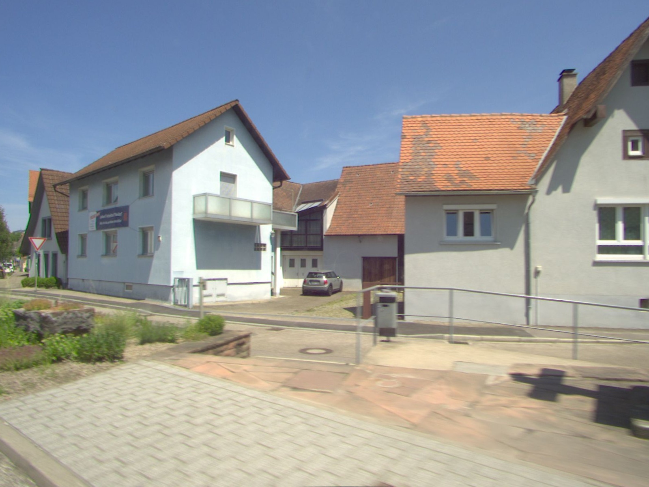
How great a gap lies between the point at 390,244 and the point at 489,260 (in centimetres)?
1337

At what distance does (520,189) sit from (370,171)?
60.8 ft

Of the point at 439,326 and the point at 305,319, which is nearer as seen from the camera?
the point at 439,326

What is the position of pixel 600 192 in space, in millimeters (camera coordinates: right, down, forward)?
(8573, -1516, 11968)

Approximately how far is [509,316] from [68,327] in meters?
11.5

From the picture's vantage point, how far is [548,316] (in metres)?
12.0

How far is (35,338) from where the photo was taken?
242 inches

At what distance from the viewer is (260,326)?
12644 mm

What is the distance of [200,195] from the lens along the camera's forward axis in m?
17.8

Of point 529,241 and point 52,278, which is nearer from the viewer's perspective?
point 529,241

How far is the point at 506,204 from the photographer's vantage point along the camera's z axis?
491 inches

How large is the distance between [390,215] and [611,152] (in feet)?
50.1

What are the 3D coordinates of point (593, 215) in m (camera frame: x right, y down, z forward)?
(8.36, -0.83, 11.97)

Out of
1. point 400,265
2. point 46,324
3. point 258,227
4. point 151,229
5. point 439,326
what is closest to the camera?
point 46,324

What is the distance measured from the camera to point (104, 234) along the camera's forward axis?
2210 cm

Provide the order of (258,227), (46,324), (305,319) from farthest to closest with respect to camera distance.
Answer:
(258,227) → (305,319) → (46,324)

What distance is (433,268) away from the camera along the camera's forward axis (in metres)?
12.9

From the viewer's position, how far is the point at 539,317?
39.6 ft

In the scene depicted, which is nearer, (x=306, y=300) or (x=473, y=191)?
(x=473, y=191)

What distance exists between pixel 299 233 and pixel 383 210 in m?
6.05

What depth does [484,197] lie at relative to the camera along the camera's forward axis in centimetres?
1263

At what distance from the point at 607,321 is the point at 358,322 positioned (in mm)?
7618

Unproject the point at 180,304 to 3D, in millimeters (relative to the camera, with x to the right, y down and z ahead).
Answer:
(-5936, 2408, 16742)
